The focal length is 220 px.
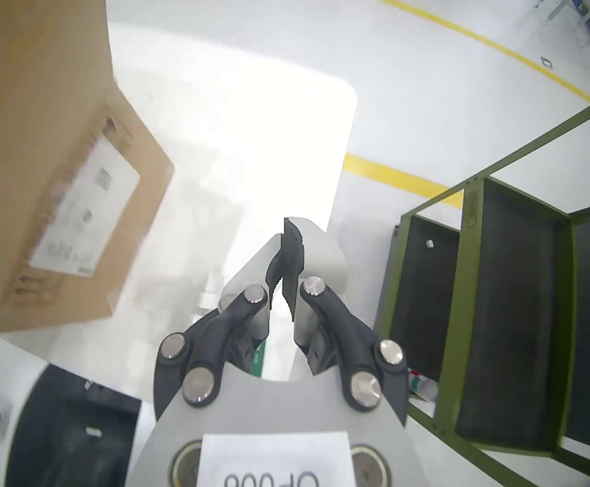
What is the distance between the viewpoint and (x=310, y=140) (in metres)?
0.380

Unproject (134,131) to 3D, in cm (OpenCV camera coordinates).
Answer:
(-16.9, -11.5, 24.0)

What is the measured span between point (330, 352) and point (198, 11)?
75.59 inches

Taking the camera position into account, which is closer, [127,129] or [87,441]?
[127,129]

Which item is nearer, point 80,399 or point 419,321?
point 80,399

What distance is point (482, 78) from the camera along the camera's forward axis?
134.2 centimetres

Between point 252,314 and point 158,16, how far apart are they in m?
1.915

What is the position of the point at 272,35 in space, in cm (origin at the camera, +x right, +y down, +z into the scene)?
(-7.9, -118.2, 125.4)

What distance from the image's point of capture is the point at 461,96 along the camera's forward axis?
1271mm

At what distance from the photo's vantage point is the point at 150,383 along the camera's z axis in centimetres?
27.7

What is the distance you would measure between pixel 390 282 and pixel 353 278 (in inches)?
5.85

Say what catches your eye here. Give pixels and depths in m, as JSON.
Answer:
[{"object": "box", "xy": [55, 138], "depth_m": 0.150}, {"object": "green metal rack", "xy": [507, 277], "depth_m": 0.545}, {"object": "table", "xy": [257, 138], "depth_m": 0.374}]

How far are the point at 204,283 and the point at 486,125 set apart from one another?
5.840ft

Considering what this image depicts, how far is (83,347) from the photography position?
280 mm

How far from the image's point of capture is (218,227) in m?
0.333

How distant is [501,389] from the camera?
485 mm

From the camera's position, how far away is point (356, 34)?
131.9cm

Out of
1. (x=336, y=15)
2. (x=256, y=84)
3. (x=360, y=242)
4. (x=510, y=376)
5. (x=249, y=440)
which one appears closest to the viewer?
(x=249, y=440)
